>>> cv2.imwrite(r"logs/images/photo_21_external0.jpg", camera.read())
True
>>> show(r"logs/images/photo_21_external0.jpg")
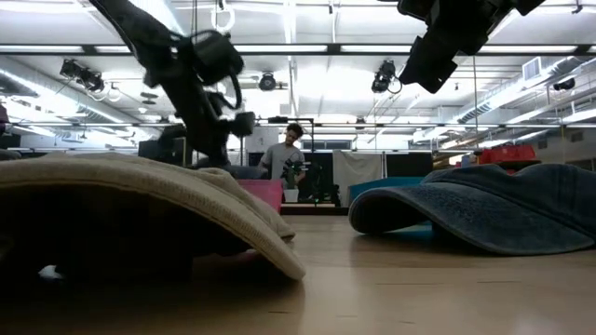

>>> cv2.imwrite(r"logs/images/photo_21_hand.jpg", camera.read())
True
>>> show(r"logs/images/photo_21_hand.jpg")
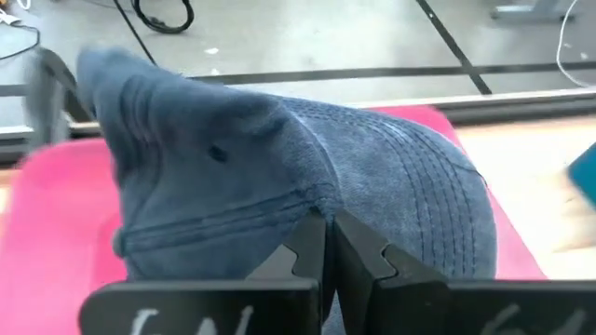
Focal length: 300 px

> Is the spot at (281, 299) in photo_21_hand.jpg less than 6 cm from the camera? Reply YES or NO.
YES
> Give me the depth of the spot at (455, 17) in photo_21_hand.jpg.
Approx. 211 cm
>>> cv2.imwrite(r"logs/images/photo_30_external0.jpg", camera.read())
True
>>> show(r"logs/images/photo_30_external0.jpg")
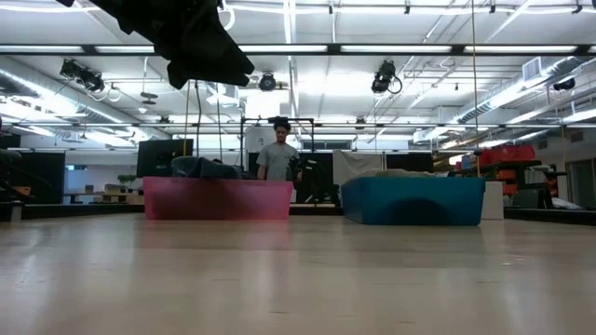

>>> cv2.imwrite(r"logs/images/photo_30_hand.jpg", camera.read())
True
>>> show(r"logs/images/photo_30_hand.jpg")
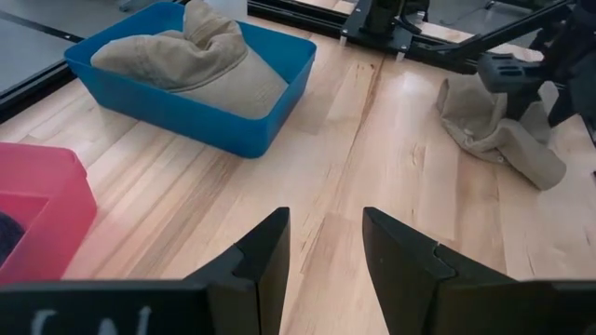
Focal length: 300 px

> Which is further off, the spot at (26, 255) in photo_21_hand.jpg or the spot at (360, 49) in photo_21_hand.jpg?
The spot at (360, 49) in photo_21_hand.jpg
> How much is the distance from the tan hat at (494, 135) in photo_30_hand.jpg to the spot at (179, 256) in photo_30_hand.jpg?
Approx. 39 cm
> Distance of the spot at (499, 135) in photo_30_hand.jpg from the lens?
Approx. 37 cm
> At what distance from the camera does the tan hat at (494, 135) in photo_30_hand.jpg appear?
Approx. 37 cm
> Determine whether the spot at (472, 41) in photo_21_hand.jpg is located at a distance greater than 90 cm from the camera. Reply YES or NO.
YES
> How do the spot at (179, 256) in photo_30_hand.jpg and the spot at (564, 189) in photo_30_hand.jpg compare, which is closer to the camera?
The spot at (179, 256) in photo_30_hand.jpg
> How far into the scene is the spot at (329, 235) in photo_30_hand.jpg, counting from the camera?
Approx. 30 cm
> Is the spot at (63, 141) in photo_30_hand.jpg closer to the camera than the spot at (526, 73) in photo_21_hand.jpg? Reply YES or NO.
YES
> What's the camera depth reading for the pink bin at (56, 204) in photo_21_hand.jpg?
Approx. 18 cm
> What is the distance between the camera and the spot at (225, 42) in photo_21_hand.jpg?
Approx. 167 cm
